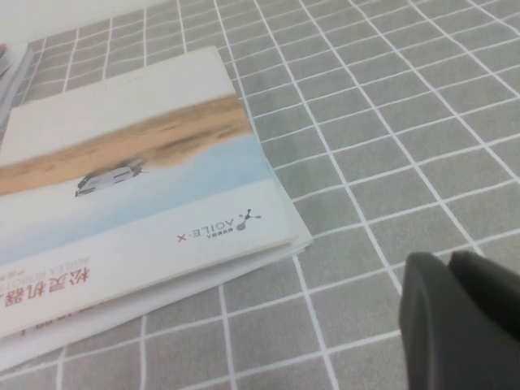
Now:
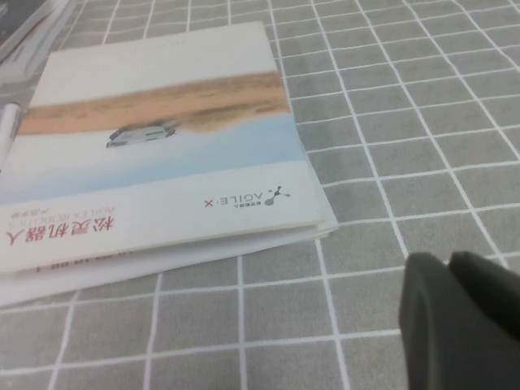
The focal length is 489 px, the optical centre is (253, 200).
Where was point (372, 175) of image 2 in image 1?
[340, 182]
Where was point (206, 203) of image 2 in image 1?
[179, 238]
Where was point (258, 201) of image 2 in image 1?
[230, 228]
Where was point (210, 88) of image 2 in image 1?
[172, 121]
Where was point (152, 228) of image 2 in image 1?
[128, 272]
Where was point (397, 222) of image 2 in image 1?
[370, 225]
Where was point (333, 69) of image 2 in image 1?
[290, 81]
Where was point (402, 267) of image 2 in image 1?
[380, 271]
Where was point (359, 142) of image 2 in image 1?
[324, 151]
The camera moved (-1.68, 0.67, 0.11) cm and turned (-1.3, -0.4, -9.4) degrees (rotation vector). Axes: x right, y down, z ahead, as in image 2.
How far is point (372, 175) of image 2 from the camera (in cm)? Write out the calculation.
In image 1: (340, 182)
Lens distortion: small
Without the rotation = (340, 182) rotated by (1.3, 0.4, 9.4) degrees = (346, 186)
Disparity in x = 346 − 372 = -26 px
Pixels from centre = 346 − 253 = 93 px
Depth = (focal length × move right − pixels from centre × move ahead) ÷ disparity = (489 × (-1.68) − 93 × 0.11) ÷ (-26) = (-821.52 − 10.23) ÷ (-26) = -831.75 ÷ (-26) = 32.0 cm
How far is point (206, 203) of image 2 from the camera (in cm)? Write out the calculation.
In image 1: (179, 238)
Lens distortion: small
Without the rotation = (179, 238) rotated by (1.3, 0.4, 9.4) degrees = (178, 215)
Disparity in x = 178 − 206 = -28 px
Pixels from centre = 178 − 253 = -75 px
Depth = (focal length × move right − pixels from centre × move ahead) ÷ disparity = (489 × (-1.68) − (-75) × 0.11) ÷ (-28) = (-821.52 − (-8.25)) ÷ (-28) = -813.27 ÷ (-28) = 29.0 cm
